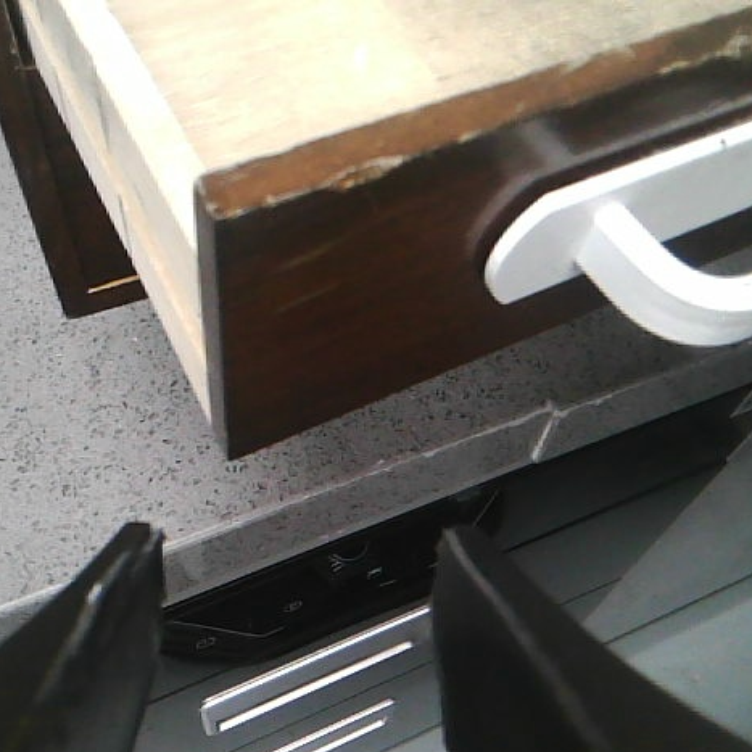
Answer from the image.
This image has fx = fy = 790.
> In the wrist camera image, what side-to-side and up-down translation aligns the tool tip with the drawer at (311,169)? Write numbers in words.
Zero inches to the right, two inches up
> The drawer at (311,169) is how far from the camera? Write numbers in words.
Five inches
